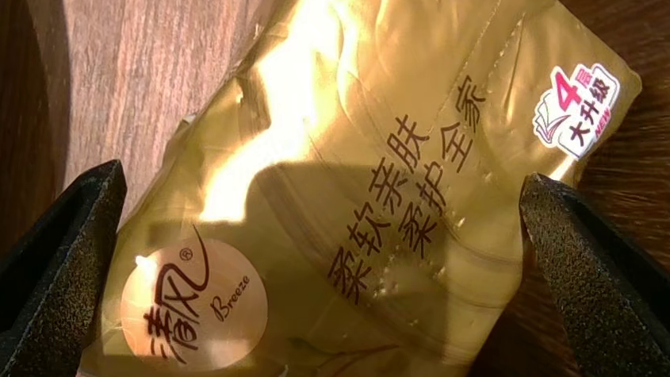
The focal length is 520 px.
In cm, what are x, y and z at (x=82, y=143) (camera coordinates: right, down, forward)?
(-8.6, -1.6, 16.6)

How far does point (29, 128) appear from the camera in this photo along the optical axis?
6.41 inches

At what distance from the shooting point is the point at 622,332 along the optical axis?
0.277 feet

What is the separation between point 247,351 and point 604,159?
120mm

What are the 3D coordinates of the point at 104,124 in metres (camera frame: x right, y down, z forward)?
(-0.078, -0.022, 0.168)

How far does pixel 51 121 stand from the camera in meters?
0.16

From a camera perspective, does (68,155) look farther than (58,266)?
Yes

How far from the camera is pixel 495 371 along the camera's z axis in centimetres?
17.7

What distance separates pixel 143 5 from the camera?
6.70 inches

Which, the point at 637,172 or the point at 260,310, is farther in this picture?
the point at 637,172

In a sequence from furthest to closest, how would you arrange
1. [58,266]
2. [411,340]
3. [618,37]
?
[618,37], [411,340], [58,266]

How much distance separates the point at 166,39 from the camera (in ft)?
0.56

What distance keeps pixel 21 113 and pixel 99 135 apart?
1.04 inches

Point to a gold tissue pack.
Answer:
(348, 245)

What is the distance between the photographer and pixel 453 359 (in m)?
0.12

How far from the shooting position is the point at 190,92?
17.3 centimetres
